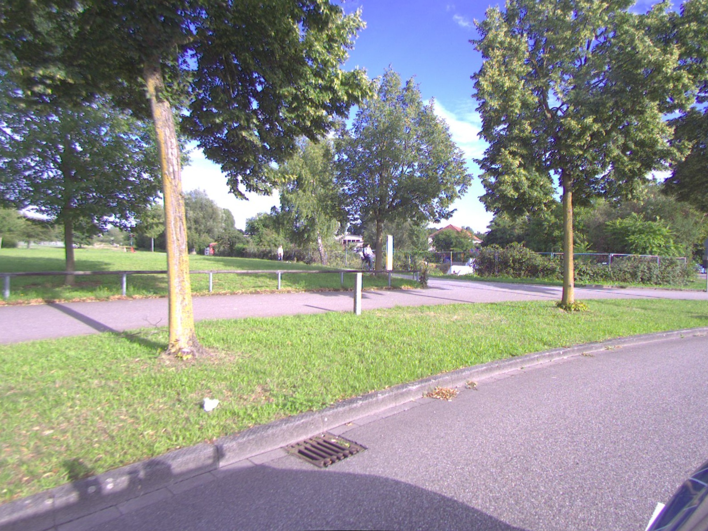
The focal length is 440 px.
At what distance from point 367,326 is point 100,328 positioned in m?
4.63

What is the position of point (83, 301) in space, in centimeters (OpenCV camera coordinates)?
(-620, 80, 1003)

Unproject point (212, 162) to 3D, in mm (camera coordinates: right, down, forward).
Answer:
(-2746, -1922, 8480)

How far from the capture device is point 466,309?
11458 mm

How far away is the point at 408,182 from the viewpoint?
16.6 metres

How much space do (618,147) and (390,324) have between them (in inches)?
311

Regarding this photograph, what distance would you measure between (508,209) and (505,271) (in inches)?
810

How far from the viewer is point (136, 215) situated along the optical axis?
43.4 feet

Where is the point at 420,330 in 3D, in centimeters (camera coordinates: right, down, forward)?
(125, 117, 830)

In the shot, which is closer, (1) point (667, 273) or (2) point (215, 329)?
(2) point (215, 329)

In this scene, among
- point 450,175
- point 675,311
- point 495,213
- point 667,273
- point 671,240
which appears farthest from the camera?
point 671,240

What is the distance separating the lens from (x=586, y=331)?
27.5 feet

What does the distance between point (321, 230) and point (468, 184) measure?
21947 millimetres

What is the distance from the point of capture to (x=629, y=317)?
10416mm

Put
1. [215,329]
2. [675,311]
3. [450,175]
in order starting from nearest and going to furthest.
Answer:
[215,329] < [675,311] < [450,175]

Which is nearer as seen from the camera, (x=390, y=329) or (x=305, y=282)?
(x=390, y=329)

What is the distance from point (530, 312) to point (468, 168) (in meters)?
8.66

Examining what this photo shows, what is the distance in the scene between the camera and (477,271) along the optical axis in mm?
28728

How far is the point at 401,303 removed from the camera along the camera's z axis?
40.3 feet

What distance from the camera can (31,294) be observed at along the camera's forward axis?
9.83m

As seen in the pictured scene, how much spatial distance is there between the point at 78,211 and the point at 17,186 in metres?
1.37

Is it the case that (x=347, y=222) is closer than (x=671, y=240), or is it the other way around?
(x=347, y=222)

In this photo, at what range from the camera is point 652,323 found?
9.65 metres
